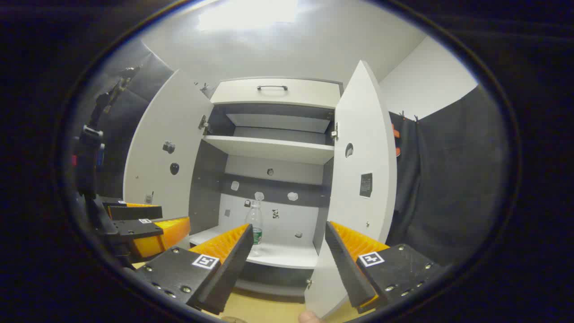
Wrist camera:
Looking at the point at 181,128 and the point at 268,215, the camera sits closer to the point at 181,128.
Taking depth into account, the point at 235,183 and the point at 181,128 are 43.5 centimeters apart.
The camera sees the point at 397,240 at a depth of 64.5 centimeters.
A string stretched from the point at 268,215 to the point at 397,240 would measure 91.0 centimeters.
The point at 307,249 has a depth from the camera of 58.7 centimeters.
